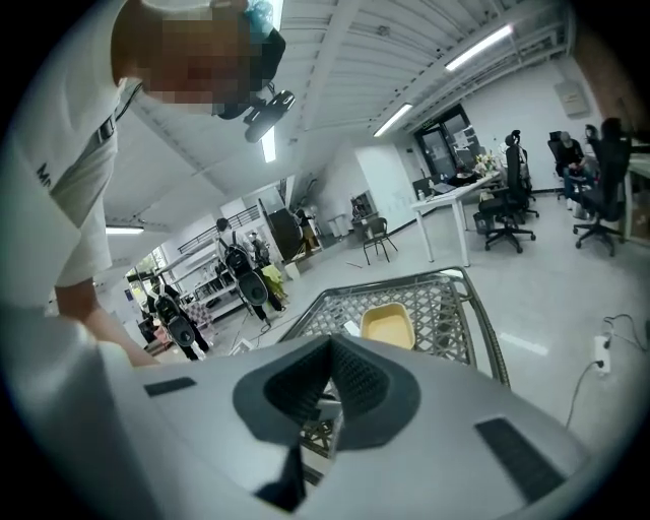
Of the spot at pixel (354,188) and the tan oblong tray seen at (386,326), the lower depth value goes to the tan oblong tray seen at (386,326).
Of the spot at pixel (459,258) and the table seen at (447,304), the lower depth value goes to the table seen at (447,304).
Of the spot at pixel (330,126) and the spot at pixel (286,118), the lower depth value goes to the spot at pixel (286,118).
Of the spot at pixel (374,282) and the spot at pixel (276,174), the lower depth value goes to the spot at pixel (374,282).
Judging by eye, the spot at pixel (276,280) is 2.41 meters from the camera.
The vector from the table seen at (447,304) to the spot at pixel (374,282) has a length of 0.32 meters.
